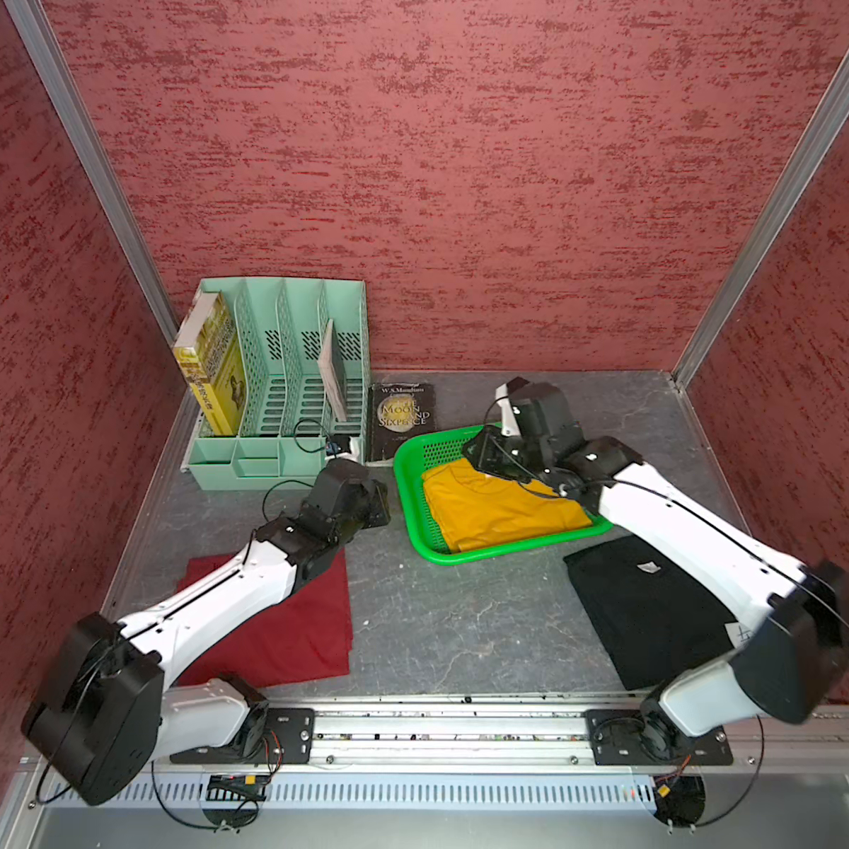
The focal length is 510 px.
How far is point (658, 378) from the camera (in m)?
1.237
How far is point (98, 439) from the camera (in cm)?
90.1
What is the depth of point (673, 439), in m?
1.120
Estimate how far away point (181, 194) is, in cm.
92.8
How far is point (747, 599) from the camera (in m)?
0.448
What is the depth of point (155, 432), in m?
1.107
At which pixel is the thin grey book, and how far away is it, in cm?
(330, 361), 100.0 cm
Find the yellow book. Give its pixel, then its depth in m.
(208, 356), 0.948 m
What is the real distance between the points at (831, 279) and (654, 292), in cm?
31.3
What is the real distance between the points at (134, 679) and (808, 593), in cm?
55.9
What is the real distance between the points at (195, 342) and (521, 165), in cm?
64.4
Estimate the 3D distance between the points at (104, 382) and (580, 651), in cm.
94.8
